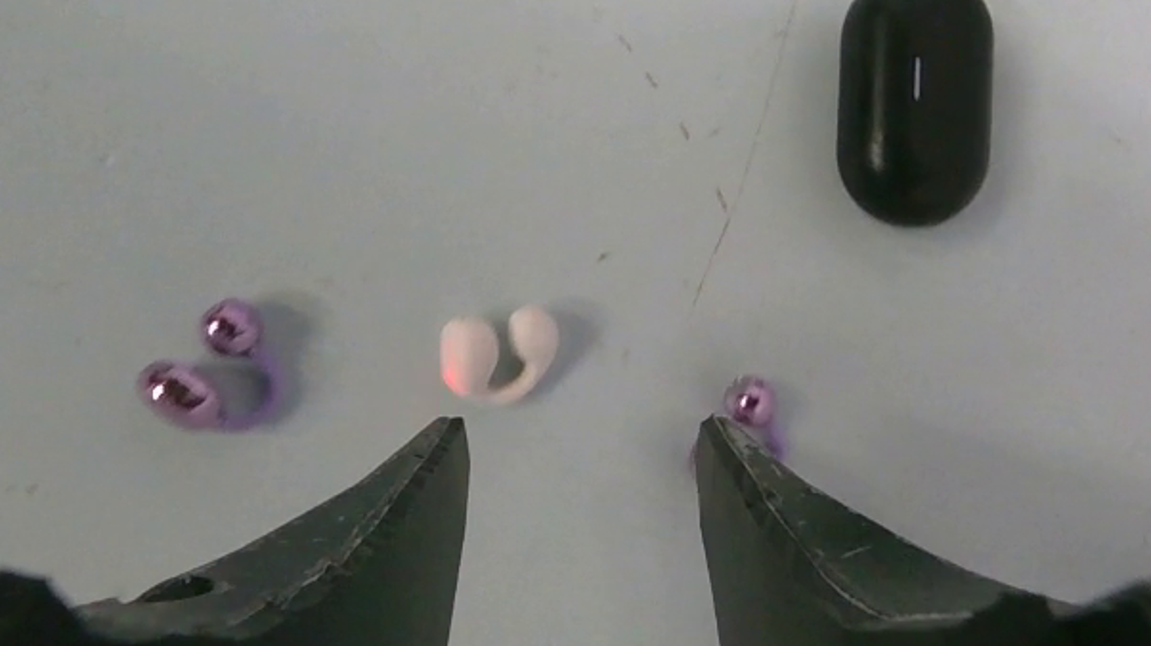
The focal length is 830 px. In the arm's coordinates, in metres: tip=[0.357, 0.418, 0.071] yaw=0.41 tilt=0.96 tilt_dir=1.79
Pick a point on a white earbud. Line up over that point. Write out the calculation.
White earbud: pixel (467, 333)
Where the gripper would land: (526, 421)
Gap right in the picture ~ -0.015 m
Gap up in the picture ~ 0.021 m
Picture right, in the arm's axes = (cos(yaw), sin(yaw)) = (cos(0.41), sin(0.41)) = (0.917, 0.399)
Picture up, in the arm's axes = (-sin(yaw), cos(yaw)) = (-0.399, 0.917)
Move = gap right * picture right + gap up * picture up = -0.015 * (0.917, 0.399) + 0.021 * (-0.399, 0.917) = (-0.022, 0.013) m
Target = tip + move = (0.357, 0.418) + (-0.022, 0.013) = (0.335, 0.431) m
Distance to move = sqrt((-0.022)**2 + 0.013**2) = 0.026 m
Lined up to begin with (within 0.02 m)? 0.026 >= 0.02, so no
